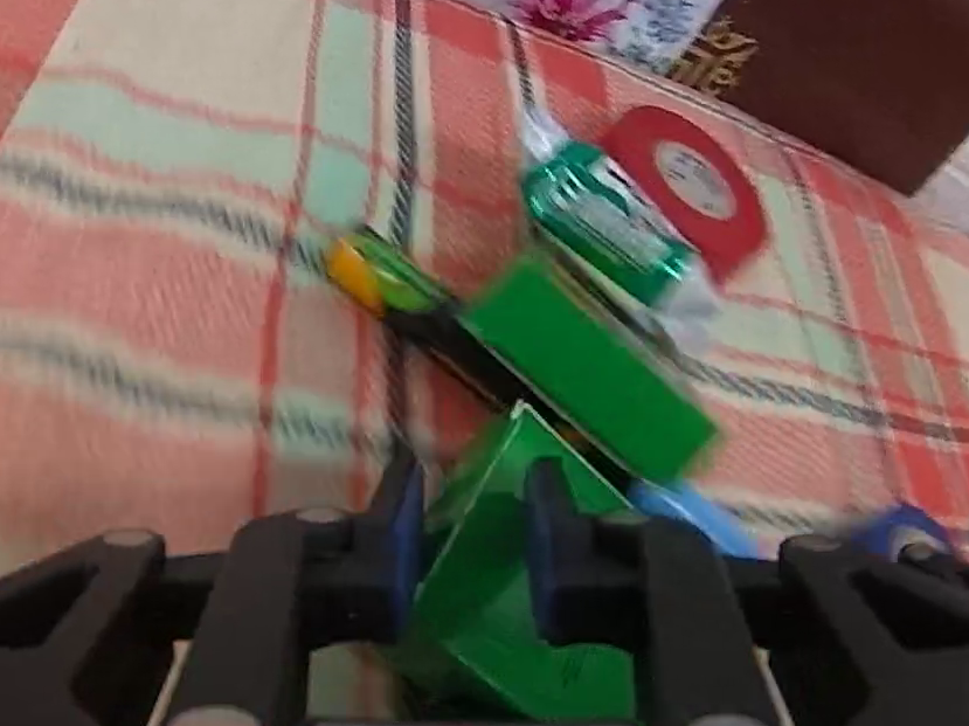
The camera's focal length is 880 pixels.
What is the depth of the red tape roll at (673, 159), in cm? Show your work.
Physical size ≈ 6.9 cm
Edge pixels: (631, 110), (753, 254)
Size in the image = sqrt((753 - 631)^2 + (254 - 110)^2) = 189 px
Depth = focal length * physical size / size in the image = 880 * 6.9 / 189 = 32.1 cm
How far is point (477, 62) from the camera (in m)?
0.311
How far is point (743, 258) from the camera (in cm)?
30.0
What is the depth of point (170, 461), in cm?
16.3
